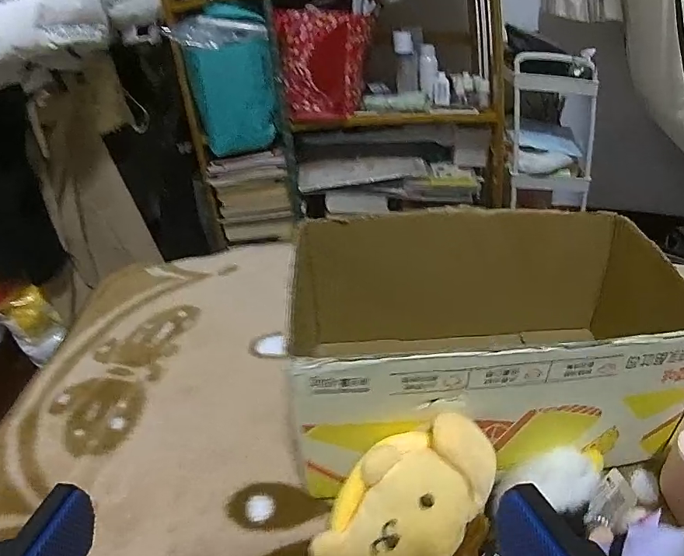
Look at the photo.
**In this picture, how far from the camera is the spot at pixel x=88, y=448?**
Looks like 31.6 centimetres.

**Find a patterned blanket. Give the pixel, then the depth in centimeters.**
x=163, y=464, 29.5 centimetres

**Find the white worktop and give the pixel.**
I can't tell, because I don't see any white worktop.

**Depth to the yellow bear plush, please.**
The depth is 19.6 centimetres.

